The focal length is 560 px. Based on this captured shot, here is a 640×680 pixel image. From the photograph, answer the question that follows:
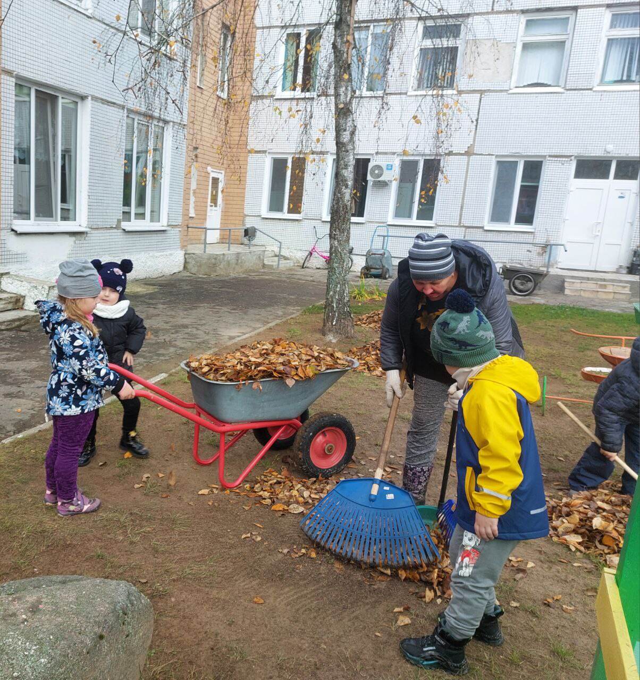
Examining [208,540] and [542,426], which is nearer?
[208,540]

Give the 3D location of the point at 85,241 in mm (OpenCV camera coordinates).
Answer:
(-4334, -1811, 10344)

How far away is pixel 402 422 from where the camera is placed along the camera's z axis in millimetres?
5410

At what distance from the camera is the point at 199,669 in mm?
2334

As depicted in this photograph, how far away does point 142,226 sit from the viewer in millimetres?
12164

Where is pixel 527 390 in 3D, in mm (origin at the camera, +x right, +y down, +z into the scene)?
(804, 197, 2170)

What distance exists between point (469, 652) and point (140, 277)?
11243 mm

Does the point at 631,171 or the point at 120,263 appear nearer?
the point at 120,263

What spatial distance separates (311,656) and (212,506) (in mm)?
1370

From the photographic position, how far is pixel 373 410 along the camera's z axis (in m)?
5.62

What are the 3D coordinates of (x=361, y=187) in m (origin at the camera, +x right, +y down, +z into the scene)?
(1.27, -4.69, 17.20)

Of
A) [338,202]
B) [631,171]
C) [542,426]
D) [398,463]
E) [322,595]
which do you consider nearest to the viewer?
[322,595]

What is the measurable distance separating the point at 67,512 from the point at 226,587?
1.15 metres

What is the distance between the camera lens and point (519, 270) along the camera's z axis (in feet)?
43.8

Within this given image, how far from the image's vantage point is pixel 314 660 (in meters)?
2.43

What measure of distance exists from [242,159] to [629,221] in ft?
37.5

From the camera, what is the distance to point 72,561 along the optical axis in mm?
2939

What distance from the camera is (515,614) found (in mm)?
2814

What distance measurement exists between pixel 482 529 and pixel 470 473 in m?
0.21

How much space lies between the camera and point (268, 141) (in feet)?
57.7

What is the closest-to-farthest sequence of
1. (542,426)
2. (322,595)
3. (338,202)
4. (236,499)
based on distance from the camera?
(322,595), (236,499), (542,426), (338,202)

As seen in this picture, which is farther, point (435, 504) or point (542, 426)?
point (542, 426)

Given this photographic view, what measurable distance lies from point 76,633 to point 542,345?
8.12 meters
